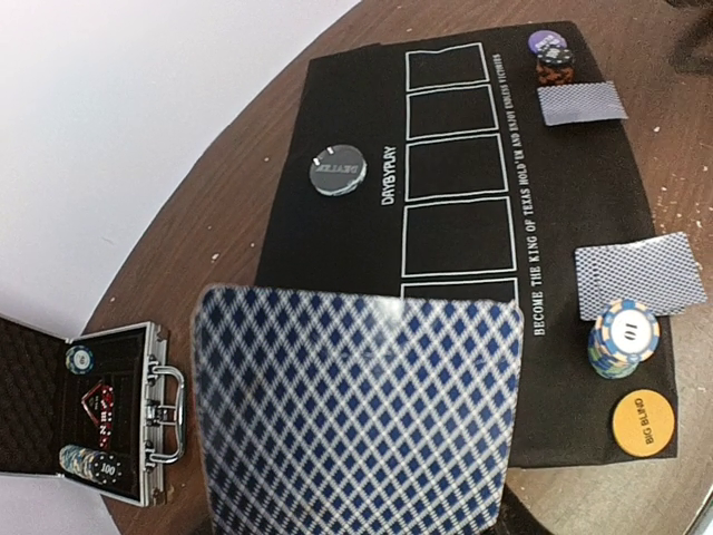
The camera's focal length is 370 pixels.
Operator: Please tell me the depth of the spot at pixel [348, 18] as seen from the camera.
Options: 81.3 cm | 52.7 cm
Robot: 52.7 cm
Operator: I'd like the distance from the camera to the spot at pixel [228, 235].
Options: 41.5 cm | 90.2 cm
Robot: 41.5 cm
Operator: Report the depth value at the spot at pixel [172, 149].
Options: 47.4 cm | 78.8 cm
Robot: 47.4 cm
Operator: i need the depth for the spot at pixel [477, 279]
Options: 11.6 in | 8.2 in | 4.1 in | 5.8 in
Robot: 11.6 in
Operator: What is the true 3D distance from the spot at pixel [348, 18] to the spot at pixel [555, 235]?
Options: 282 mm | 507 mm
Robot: 507 mm
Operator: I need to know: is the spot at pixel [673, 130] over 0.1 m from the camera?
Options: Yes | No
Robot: Yes
